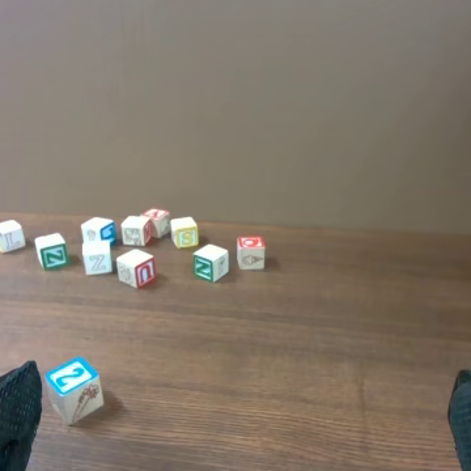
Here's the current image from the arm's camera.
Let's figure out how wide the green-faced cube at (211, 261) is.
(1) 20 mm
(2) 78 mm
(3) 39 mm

3

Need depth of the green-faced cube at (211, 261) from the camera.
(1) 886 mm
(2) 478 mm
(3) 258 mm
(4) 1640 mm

2

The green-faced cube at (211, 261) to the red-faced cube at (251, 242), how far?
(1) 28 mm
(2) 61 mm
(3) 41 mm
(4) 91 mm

2

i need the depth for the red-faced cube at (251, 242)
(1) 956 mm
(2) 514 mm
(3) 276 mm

2

